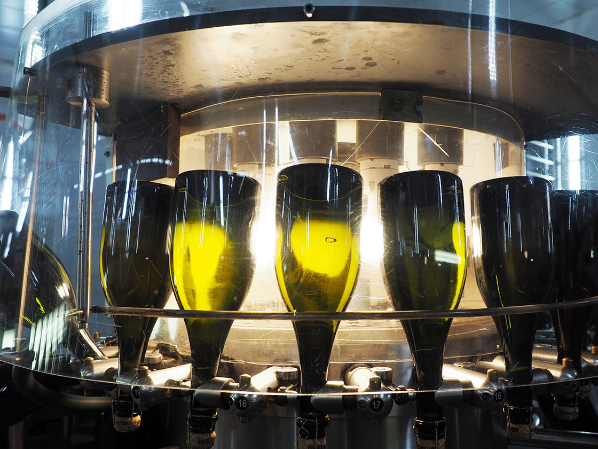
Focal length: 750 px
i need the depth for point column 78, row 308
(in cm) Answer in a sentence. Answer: Along the camera's viewing axis, point column 78, row 308 is 83.6 centimetres out.
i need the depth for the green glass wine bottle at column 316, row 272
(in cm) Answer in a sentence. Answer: Along the camera's viewing axis, the green glass wine bottle at column 316, row 272 is 79.7 centimetres out.
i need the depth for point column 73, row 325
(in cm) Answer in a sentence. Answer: Along the camera's viewing axis, point column 73, row 325 is 85.1 centimetres out.
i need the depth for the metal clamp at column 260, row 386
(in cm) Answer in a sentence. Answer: Along the camera's viewing axis, the metal clamp at column 260, row 386 is 79.1 centimetres out.
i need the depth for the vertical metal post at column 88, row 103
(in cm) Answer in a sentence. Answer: Along the camera's viewing axis, the vertical metal post at column 88, row 103 is 88.9 centimetres out.
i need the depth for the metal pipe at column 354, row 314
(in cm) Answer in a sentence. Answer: Along the camera's viewing axis, the metal pipe at column 354, row 314 is 73.6 centimetres out.
